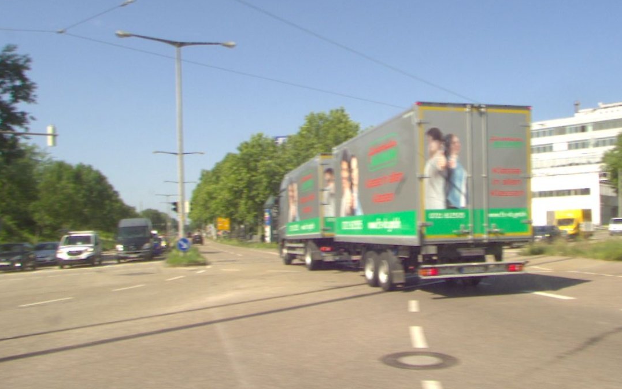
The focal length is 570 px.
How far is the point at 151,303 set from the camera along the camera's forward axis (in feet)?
39.3

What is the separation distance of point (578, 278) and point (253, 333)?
10131 mm

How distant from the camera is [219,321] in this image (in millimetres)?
9234

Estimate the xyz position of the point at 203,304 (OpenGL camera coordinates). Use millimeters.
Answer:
(-2138, -2120, -11366)

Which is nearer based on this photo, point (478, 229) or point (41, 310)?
point (478, 229)

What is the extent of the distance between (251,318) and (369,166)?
5.38m

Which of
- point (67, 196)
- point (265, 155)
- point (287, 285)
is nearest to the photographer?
point (287, 285)

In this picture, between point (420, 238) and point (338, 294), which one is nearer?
point (420, 238)

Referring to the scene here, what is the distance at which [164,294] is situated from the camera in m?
13.5

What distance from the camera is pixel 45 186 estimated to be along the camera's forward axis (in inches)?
2311

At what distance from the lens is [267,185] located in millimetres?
63847

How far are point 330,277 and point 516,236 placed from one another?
23.6ft

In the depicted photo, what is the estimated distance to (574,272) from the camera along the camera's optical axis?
1666 cm

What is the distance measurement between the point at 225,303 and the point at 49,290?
22.5 ft

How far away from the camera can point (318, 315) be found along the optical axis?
955 cm

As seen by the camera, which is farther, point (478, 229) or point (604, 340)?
point (478, 229)

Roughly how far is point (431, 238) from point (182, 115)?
62.4ft

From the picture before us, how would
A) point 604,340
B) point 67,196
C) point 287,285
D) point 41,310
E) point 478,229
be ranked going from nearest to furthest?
point 604,340 < point 478,229 < point 41,310 < point 287,285 < point 67,196

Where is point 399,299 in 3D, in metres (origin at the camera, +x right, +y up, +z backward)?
(1.81, -2.06, -11.36)

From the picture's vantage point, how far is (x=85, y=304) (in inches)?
477

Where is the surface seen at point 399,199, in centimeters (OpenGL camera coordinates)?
(186, -10, -1177)

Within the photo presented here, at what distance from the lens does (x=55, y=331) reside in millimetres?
8725

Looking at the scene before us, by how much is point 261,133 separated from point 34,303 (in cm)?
5752
